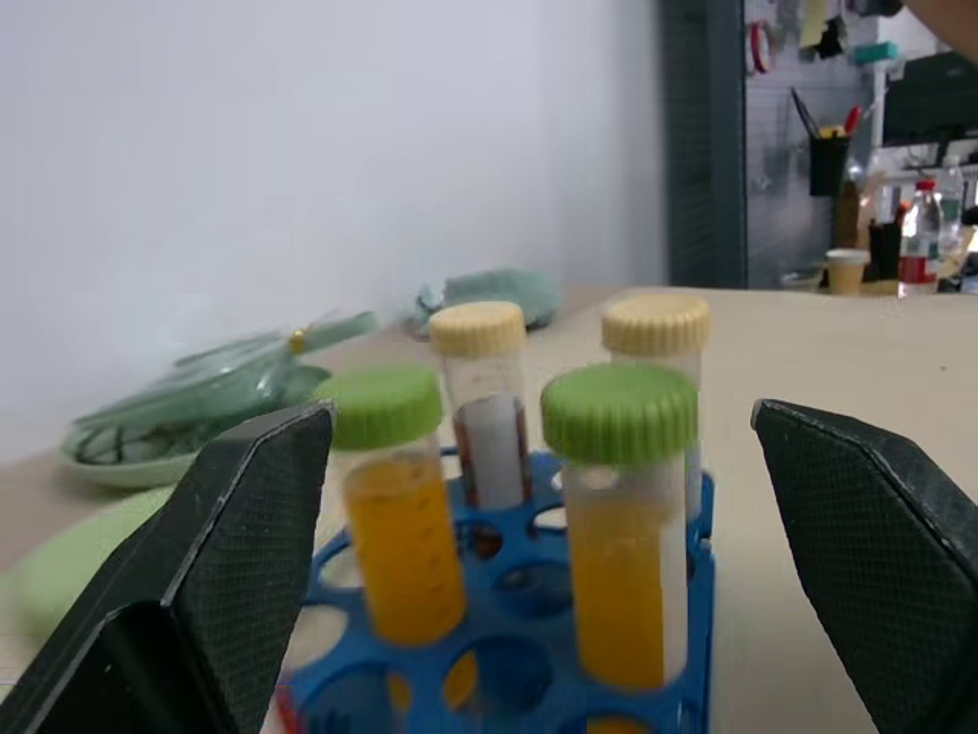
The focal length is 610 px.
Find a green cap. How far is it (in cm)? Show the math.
Pixel: (616, 413)
Edge pixels: (543, 414), (696, 414)
Size in the image = 696 - 543 = 153 px
Real size ~ 3.3 cm
Distance = focal length * real size / size in the image = 610 * 3.3 / 153 = 13.2 cm
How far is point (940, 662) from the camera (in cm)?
6.1
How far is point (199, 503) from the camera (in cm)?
6.5
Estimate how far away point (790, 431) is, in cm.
8.9
